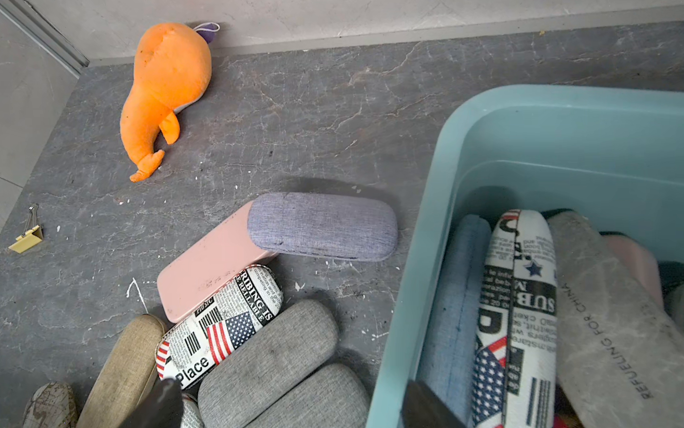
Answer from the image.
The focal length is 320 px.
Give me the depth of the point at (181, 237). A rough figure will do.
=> 41 centimetres
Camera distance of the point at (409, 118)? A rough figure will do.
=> 41 centimetres
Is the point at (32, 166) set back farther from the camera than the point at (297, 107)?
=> Yes
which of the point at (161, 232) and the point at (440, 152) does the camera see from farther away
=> The point at (161, 232)
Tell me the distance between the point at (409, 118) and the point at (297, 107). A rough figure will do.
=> 16 centimetres
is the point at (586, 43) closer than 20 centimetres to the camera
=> No
